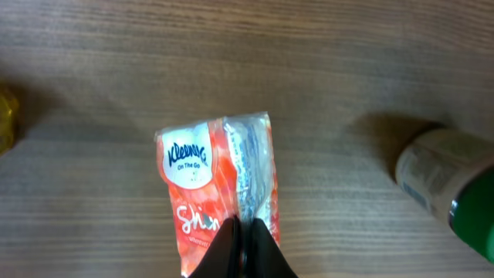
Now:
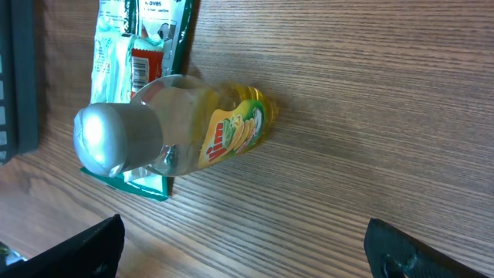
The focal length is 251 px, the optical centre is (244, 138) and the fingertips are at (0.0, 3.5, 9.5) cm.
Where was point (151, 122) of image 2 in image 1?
out of view
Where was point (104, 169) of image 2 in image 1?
out of view
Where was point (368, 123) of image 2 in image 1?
[136, 100]
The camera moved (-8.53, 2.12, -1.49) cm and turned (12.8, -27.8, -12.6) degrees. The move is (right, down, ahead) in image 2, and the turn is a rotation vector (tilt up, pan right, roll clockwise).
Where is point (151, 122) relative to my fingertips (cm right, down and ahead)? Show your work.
In image 1: out of view, so can't triangulate
Depth by eye ≈ 11.2 cm
Right of the camera = (x − centre x) × depth / focal length = (151 − 244) × 11.2 / 251 = -4.1 cm
Down from the camera = (y − centre y) × depth / focal length = (122 − 138) × 11.2 / 251 = -0.7 cm
From the fingertips = (right, down, depth) − fingertips = (-4.1, -0.7, 11.2) − (0.0, 3.5, 9.5) = (-4.1, -4.2, 1.7) cm
If I closed now, would that point be between the fingertips? no
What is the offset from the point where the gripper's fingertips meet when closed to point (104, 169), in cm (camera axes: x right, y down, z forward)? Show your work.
In image 1: out of view, so can't triangulate
Depth by eye ≈ 9.9 cm
Right of the camera = (x − centre x) × depth / focal length = (104 − 244) × 9.9 / 251 = -5.5 cm
Down from the camera = (y − centre y) × depth / focal length = (169 − 138) × 9.9 / 251 = 1.2 cm
From the fingertips = (right, down, depth) − fingertips = (-5.5, 1.2, 9.9) − (0.0, 3.5, 9.5) = (-5.5, -2.3, 0.4) cm
If I closed now, would that point be between the fingertips? no
